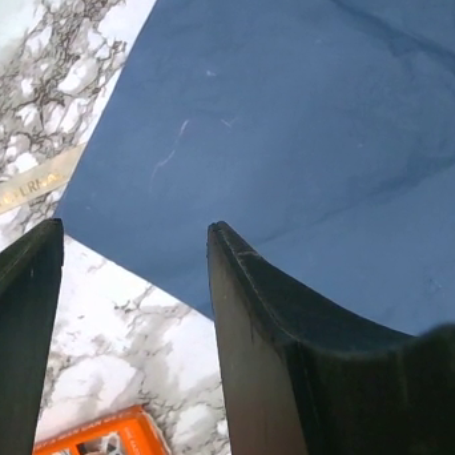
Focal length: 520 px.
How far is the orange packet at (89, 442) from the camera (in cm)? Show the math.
Actual size ≈ 10.5 cm
Opposite edges: (41, 442), (162, 442)
Size in pixels = 162 − 41 = 121 px
Distance = focal length × actual size ÷ size in pixels = 520 × 10.5 ÷ 121 = 45.1 cm
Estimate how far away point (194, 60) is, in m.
0.424
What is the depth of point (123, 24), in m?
0.437
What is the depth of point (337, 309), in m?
0.085
